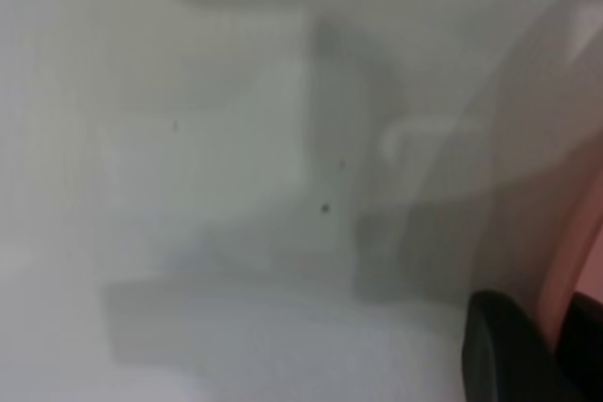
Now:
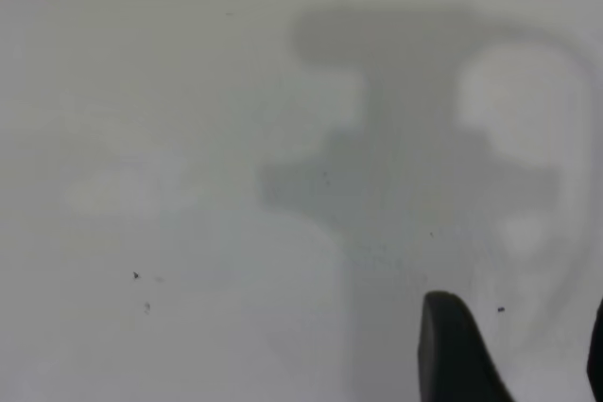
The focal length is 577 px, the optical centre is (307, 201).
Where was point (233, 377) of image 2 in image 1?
out of view
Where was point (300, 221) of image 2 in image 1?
out of view
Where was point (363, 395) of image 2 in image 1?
out of view
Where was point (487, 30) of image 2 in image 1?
out of view
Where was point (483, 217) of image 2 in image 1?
out of view
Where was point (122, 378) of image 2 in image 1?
out of view
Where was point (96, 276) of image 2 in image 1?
out of view
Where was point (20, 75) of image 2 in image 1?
out of view
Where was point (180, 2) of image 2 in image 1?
[183, 165]
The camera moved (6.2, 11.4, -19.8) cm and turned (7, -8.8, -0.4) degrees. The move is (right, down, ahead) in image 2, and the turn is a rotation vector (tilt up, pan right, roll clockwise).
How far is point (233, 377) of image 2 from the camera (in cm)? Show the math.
Match in image 1: out of view, so can't triangulate
Depth by eye ≈ 36.4 cm
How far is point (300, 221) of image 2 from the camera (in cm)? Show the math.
Match in image 1: out of view, so can't triangulate
Depth by eye ≈ 33.3 cm
